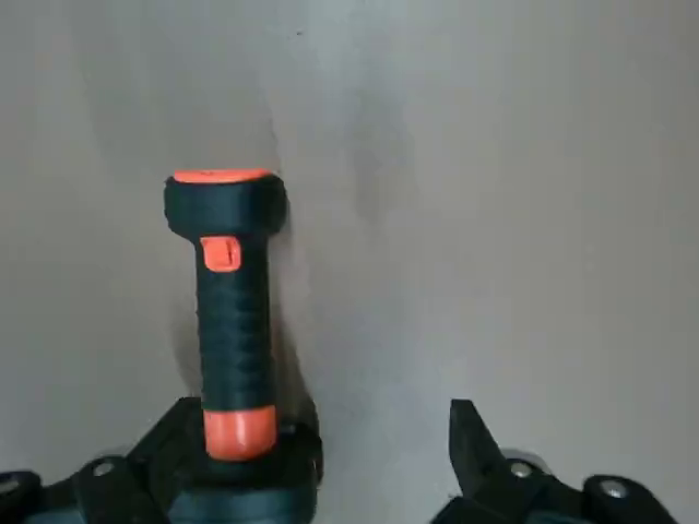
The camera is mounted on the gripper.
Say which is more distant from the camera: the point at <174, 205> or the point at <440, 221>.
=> The point at <440, 221>.
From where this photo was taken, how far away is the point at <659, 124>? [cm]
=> ~23.8 centimetres.
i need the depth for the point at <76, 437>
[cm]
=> ~26.0 centimetres.
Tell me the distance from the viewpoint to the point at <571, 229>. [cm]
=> ~24.8 centimetres.
